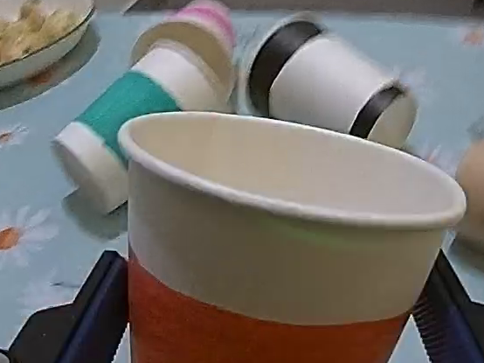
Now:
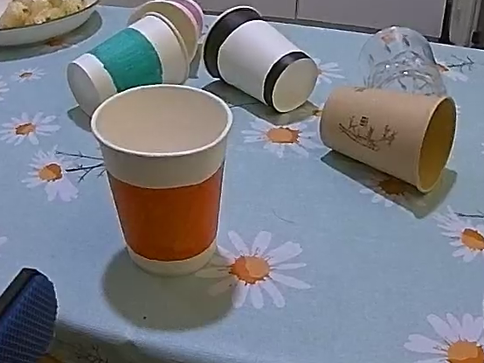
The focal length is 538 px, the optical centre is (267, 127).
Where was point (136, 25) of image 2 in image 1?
[146, 64]
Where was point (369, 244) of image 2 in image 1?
out of view
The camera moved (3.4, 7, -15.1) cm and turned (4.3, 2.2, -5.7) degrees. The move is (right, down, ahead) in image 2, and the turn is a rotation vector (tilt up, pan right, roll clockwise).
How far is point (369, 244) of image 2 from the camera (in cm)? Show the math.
Match in image 1: out of view, so can't triangulate
Depth ≈ 32.9 cm
